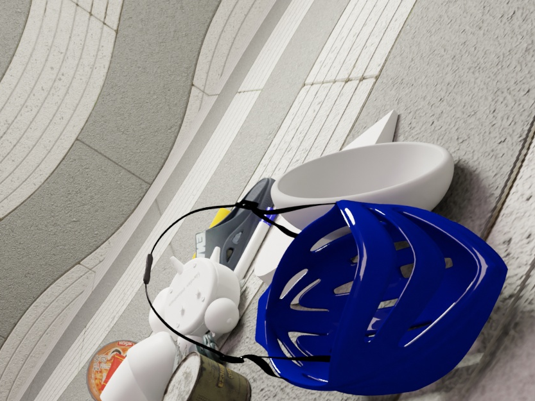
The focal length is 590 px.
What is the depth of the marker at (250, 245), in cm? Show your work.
Opposite edges: (264, 221), (237, 277)
Actual size across the view ≈ 10.0 cm
Apparent size = √((264 - 237)² + (277 - 221)²) = 62 px
Distance from the camera = focal length · actual size / apparent size = 590 · 10.0 / 62 = 95.2 cm
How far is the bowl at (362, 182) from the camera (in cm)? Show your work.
Opposite edges: (271, 198), (454, 169)
Actual size across the view ≈ 18.6 cm
Apparent size = √((454 - 271)² + (198 - 169)²) = 185 px
Distance from the camera = focal length · actual size / apparent size = 590 · 18.6 / 185 = 59.3 cm
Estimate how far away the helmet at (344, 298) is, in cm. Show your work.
Opposite edges: (218, 355), (506, 266)
Actual size across the view ≈ 23.0 cm
Apparent size = √((506 - 218)² + (355 - 266)²) = 301 px
Distance from the camera = focal length · actual size / apparent size = 590 · 23.0 / 301 = 45.1 cm
